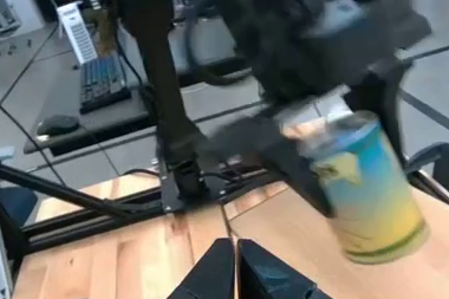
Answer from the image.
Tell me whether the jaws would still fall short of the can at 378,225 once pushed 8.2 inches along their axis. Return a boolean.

false

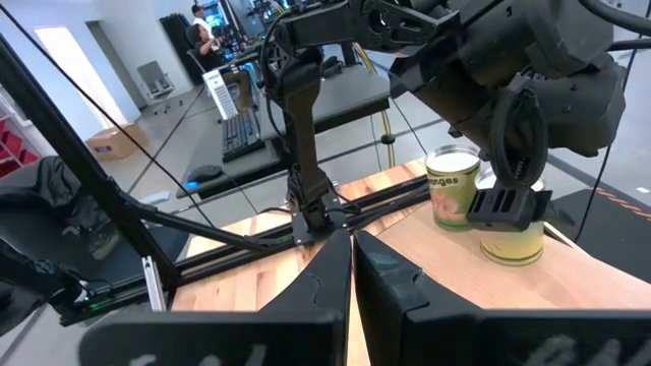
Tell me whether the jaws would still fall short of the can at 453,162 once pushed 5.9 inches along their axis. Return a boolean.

true

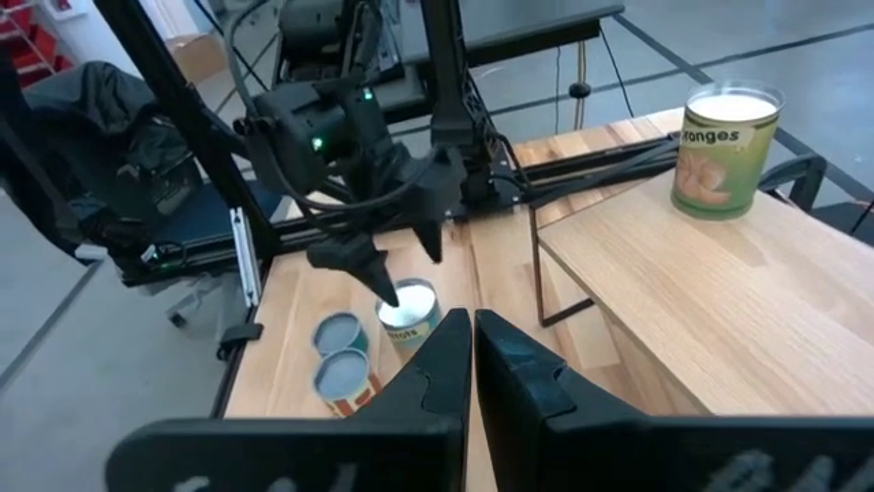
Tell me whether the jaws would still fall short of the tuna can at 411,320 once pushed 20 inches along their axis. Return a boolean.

false

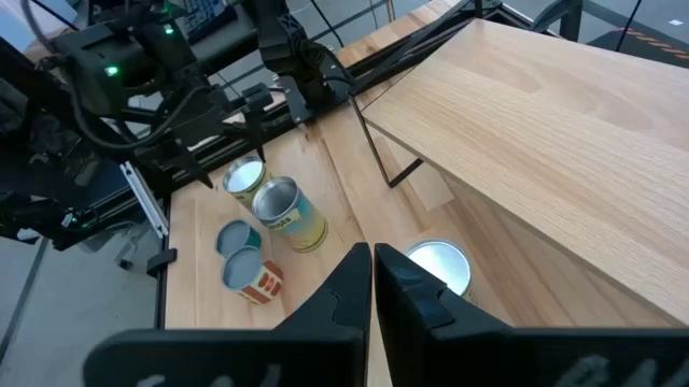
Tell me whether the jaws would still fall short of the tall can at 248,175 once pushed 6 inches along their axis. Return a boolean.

true

